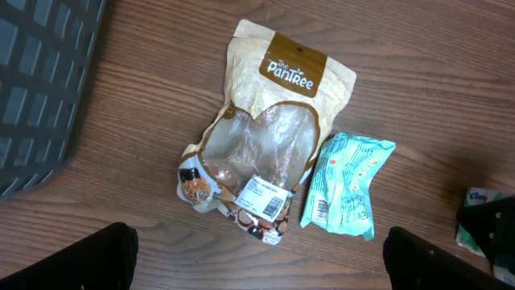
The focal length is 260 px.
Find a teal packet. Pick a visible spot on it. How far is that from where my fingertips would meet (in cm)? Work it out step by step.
Where the fingertips would meet: pixel (255, 238), depth: about 9.5 cm
Teal packet: pixel (352, 157), depth: about 28.7 cm
Ahead = object depth - fingertip depth = 28.7 - 9.5 = 19.2 cm
Right of the fingertips: about 10.5 cm
Down from the fingertips: about -2.1 cm
Total distance = sqrt(ahead^2 + right^2 + down^2) = sqrt(19.2^2 + 10.5^2 + (-2.1)^2) = 22.0 cm
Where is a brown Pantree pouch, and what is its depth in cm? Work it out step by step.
Location: (244, 169)
Edges: (223, 212), (301, 45)
Size in pixels = sqrt((301 - 223)^2 + (212 - 45)^2) = 184 px
Real size: about 21.1 cm
Distance = focal length * real size / size in pixels = 260 * 21.1 / 184 = 29.8 cm
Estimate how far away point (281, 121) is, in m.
0.281
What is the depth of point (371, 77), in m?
0.325
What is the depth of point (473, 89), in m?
0.336
